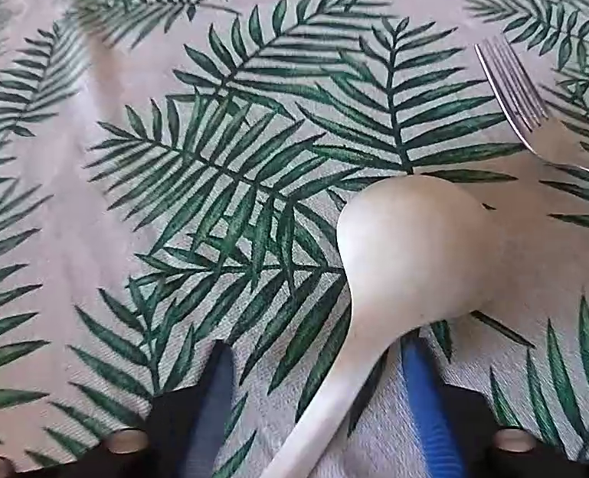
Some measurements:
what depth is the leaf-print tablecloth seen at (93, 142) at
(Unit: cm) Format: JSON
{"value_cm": 18.9}
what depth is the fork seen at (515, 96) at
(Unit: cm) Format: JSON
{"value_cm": 16.1}
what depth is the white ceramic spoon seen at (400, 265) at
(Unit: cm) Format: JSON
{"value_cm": 12.5}
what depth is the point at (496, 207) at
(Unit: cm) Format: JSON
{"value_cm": 15.7}
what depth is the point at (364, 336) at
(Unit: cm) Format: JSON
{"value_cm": 12.6}
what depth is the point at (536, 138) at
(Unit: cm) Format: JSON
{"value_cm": 15.6}
